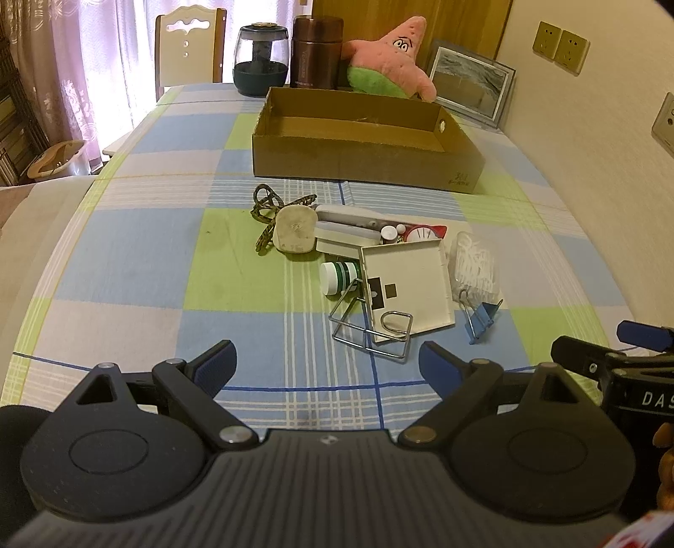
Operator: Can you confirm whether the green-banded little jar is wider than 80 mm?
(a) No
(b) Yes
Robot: a
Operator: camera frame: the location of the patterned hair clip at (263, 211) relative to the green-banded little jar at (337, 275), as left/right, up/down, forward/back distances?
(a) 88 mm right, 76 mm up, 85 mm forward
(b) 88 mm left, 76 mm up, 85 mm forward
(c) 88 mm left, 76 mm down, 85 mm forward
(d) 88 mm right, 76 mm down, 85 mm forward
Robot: b
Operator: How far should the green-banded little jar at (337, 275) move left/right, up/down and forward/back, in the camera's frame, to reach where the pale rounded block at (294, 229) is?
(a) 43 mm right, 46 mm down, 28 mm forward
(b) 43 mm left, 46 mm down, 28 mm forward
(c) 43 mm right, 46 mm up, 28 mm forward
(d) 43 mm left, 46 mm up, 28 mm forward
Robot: d
